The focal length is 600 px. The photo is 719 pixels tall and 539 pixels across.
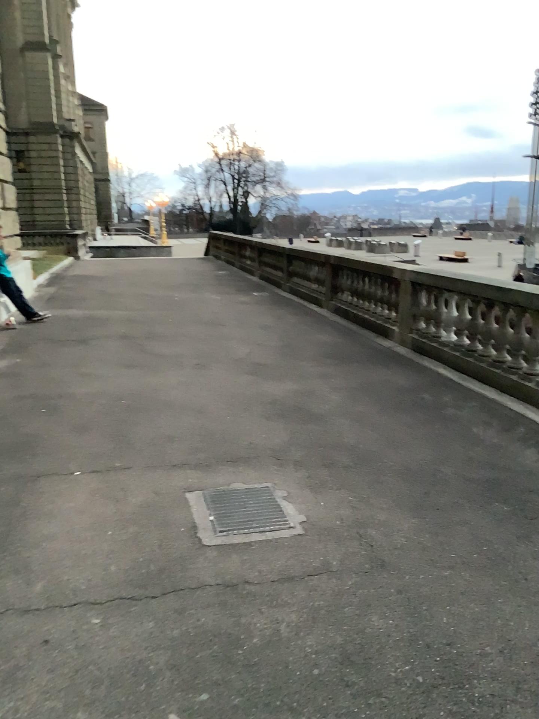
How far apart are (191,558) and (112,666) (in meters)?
0.76

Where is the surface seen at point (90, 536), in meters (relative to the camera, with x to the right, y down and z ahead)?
(-0.95, 0.98, 3.17)

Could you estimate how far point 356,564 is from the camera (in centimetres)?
299

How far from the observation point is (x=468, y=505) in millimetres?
3643

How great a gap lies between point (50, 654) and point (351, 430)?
117 inches

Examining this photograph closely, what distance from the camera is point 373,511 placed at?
3.54 meters

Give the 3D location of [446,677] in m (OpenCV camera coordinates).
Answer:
(0.68, 1.25, 2.29)

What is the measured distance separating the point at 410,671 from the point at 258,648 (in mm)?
595

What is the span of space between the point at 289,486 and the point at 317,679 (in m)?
1.63

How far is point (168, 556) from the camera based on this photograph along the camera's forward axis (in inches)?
119

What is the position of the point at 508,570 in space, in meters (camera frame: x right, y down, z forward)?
(1.20, 1.09, 2.98)

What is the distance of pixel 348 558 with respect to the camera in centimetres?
303

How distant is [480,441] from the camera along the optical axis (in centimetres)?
468

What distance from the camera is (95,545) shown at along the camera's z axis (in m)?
3.10

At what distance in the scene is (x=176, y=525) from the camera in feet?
10.9

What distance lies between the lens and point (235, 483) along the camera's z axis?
3852 mm
